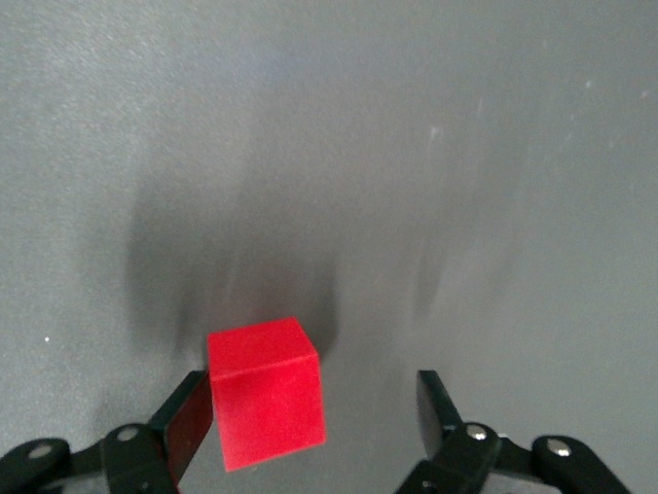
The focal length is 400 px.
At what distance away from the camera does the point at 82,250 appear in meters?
0.131

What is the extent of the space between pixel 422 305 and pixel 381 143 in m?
0.072

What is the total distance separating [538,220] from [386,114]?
0.302 ft

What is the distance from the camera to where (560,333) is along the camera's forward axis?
8.13 inches

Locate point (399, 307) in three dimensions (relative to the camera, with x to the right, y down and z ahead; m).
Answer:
(0.029, 0.025, 0.173)

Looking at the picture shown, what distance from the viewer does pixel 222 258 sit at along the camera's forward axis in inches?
5.75

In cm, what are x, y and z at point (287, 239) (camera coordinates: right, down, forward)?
(-1.7, -0.4, 15.2)

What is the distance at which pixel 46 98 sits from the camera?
121mm

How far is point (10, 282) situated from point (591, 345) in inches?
10.39

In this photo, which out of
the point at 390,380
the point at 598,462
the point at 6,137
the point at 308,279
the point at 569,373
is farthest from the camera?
the point at 569,373

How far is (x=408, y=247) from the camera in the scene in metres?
0.169

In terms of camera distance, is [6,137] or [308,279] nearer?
[6,137]

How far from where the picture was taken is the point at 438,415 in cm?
11.9

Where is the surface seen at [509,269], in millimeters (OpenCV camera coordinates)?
(84, 10, 188)

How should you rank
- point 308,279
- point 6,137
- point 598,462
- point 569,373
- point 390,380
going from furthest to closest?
point 569,373 > point 390,380 > point 308,279 > point 6,137 > point 598,462

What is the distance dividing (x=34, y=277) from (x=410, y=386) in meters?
0.154

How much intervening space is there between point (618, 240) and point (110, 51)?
24.2 centimetres

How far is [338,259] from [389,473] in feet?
0.359

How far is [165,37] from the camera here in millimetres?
127

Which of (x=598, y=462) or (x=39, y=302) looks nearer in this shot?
(x=598, y=462)

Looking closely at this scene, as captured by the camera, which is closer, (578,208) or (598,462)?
(598,462)

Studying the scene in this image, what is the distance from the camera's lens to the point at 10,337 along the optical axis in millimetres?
129

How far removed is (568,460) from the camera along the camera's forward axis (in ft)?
0.306
